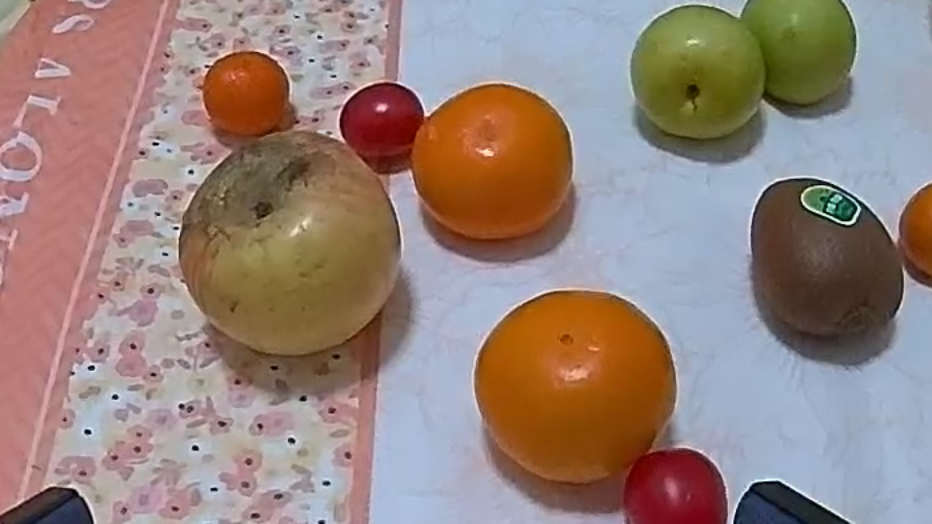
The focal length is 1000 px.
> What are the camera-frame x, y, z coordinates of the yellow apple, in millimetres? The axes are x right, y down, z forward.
(-38, -8, 297)
